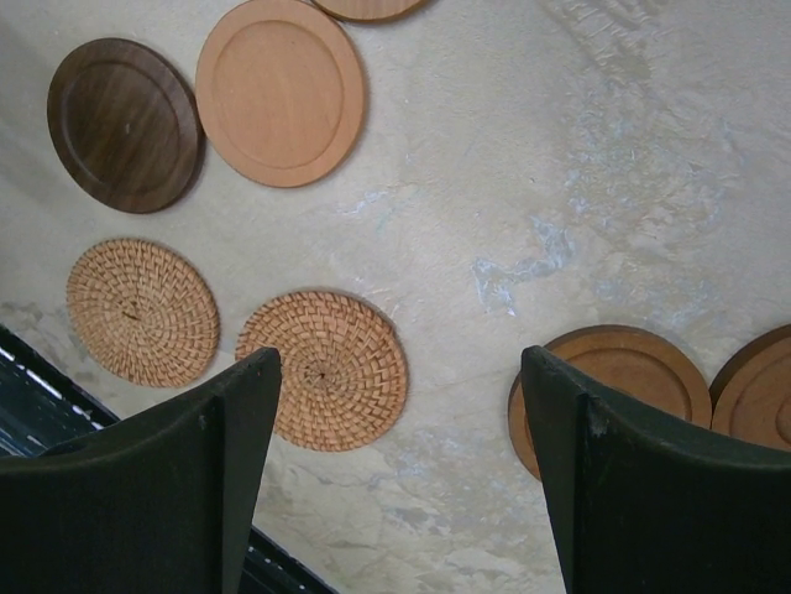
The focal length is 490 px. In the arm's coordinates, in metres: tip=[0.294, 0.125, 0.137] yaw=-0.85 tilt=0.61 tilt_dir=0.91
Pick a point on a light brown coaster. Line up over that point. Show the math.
Light brown coaster: pixel (750, 390)
Spot straight below the gripper: (431, 265)
Gap right in the picture ≈ 0.173 m
Gap up in the picture ≈ -0.061 m
Picture right, in the arm's axes = (cos(yaw), sin(yaw)) = (cos(-0.85), sin(-0.85)) = (0.660, -0.751)
Picture up, in the arm's axes = (-sin(yaw), cos(yaw)) = (0.751, 0.660)
Move = gap right × picture right + gap up × picture up = 0.173 × (0.660, -0.751) + (-0.061) × (0.751, 0.660) = (0.068, -0.170) m
Target = tip + move = (0.294, 0.125) + (0.068, -0.170) = (0.362, -0.045) m
Length of the move = √(0.068² + (-0.170)²) = 0.183 m
Lined up to begin with (within 0.02 m)? 0.183 ≥ 0.02, so no
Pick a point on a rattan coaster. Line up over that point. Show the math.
Rattan coaster: pixel (143, 316)
Spot straight below the gripper: (431, 265)
Gap right in the picture ≈ -0.178 m
Gap up in the picture ≈ -0.036 m
Picture right, in the arm's axes = (cos(yaw), sin(yaw)) = (cos(-0.85), sin(-0.85)) = (0.660, -0.751)
Picture up, in the arm's axes = (-sin(yaw), cos(yaw)) = (0.751, 0.660)
Move = gap right × picture right + gap up × picture up = -0.178 × (0.660, -0.751) + (-0.036) × (0.751, 0.660) = (-0.145, 0.110) m
Target = tip + move = (0.294, 0.125) + (-0.145, 0.110) = (0.149, 0.235) m
Length of the move = √((-0.145)² + 0.110²) = 0.182 m
Lined up to begin with (within 0.02 m)? 0.182 ≥ 0.02, so no
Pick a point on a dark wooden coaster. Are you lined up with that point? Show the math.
Dark wooden coaster: pixel (121, 111)
Spot straight below the gripper: (431, 265)
Gap right in the picture ≈ -0.170 m
Gap up in the picture ≈ 0.083 m
Picture right, in the arm's axes = (cos(yaw), sin(yaw)) = (cos(-0.85), sin(-0.85)) = (0.660, -0.751)
Picture up, in the arm's axes = (-sin(yaw), cos(yaw)) = (0.751, 0.660)
Move = gap right × picture right + gap up × picture up = -0.170 × (0.660, -0.751) + 0.083 × (0.751, 0.660) = (-0.050, 0.182) m
Target = tip + move = (0.294, 0.125) + (-0.050, 0.182) = (0.244, 0.307) m
Length of the move = √((-0.050)² + 0.182²) = 0.189 m
Lined up (within 0.02 m)? 0.189 ≥ 0.02, so no
